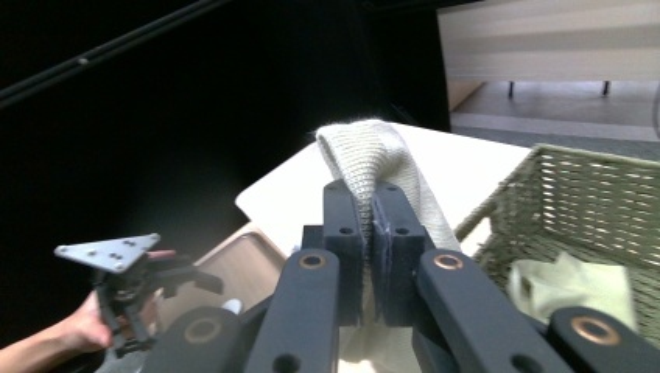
Checking the spot at (388,81) against the spot at (120,221), the one with less depth is the spot at (120,221).
The direct distance between the spot at (388,81) and the spot at (344,39) works out to 0.3 meters.
A string stretched from the spot at (156,120) to the spot at (393,187) would measure 1.3 meters.
In this image, the depth of the spot at (393,187) is roughly 0.1 meters.
Between the spot at (344,39) and the spot at (156,120), the more distant from the lens is the spot at (344,39).
The nearer to the camera, of the spot at (178,115) and the spot at (86,111), is the spot at (86,111).
From the spot at (120,221) to the spot at (86,111) it is 0.4 meters.
